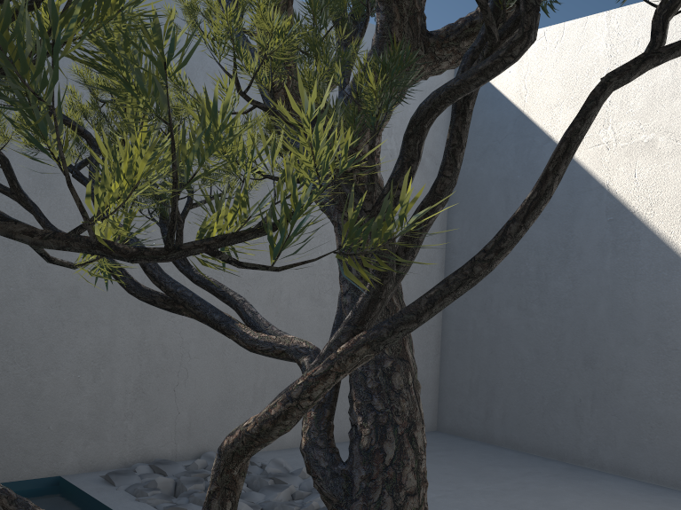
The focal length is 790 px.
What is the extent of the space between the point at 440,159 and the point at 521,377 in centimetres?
166

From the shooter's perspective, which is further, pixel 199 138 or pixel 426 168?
pixel 426 168

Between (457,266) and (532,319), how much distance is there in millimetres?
753

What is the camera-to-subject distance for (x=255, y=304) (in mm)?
4678

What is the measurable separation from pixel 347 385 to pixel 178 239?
11.4 ft

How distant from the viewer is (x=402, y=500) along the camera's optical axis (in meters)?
1.33

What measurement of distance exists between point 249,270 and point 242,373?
61 centimetres

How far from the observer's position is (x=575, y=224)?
482 centimetres

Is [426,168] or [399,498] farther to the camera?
[426,168]

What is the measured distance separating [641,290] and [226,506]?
151 inches

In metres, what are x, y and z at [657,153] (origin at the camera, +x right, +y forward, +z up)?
(1.79, 4.43, 0.58)

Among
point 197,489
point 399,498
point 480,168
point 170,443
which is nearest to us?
point 399,498

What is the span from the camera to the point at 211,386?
4499mm

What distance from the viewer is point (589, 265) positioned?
15.5 feet

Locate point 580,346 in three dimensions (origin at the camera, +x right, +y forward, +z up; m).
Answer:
(1.46, 4.74, -0.56)

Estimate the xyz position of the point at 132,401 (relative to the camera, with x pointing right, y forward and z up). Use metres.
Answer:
(-1.11, 4.20, -0.79)

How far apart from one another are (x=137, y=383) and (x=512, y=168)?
2768 millimetres

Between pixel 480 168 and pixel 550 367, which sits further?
pixel 480 168

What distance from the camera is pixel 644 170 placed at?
4485 mm

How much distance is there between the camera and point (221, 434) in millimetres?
4538

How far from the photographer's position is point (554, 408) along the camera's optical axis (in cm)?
485

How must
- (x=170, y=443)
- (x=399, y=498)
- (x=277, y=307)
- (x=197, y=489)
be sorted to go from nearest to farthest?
(x=399, y=498) < (x=197, y=489) < (x=170, y=443) < (x=277, y=307)

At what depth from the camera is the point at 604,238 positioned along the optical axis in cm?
466
